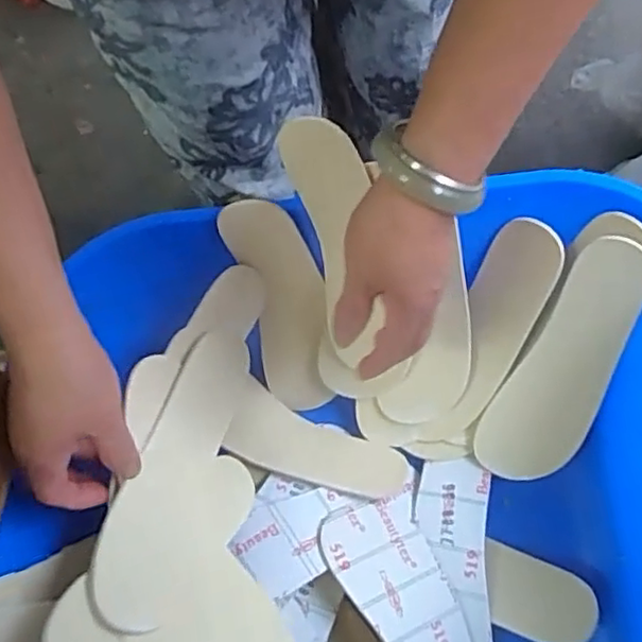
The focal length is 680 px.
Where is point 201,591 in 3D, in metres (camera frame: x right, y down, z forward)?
(-0.083, 0.189, 0.475)

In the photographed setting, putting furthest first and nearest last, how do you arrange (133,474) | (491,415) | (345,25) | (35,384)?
(345,25) → (491,415) → (133,474) → (35,384)

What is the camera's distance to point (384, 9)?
23.08 inches

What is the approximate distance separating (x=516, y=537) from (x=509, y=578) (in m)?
0.034

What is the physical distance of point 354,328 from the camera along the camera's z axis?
0.427 m

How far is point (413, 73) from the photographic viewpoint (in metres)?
0.637

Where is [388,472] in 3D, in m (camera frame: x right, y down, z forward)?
(0.059, 0.132, 0.580)

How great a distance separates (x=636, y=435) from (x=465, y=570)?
172 mm

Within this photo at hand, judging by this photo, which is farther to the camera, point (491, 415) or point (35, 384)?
point (491, 415)

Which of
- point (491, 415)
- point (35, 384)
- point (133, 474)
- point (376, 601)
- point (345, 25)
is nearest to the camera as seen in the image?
point (35, 384)

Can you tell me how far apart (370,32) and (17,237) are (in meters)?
0.388

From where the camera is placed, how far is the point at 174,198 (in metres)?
1.332

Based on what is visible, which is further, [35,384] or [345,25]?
[345,25]

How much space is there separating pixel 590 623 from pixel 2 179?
49.4 cm

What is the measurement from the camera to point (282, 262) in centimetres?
54.0

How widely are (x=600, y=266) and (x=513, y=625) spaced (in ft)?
0.935

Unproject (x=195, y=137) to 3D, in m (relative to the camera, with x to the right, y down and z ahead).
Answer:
(-0.123, -0.182, 0.684)

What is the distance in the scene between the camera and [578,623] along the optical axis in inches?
19.54

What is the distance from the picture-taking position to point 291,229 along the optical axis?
0.511 meters

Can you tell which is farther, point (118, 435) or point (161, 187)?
point (161, 187)

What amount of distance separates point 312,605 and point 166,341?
0.236m

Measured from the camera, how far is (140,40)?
1.838 feet

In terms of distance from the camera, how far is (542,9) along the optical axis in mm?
309
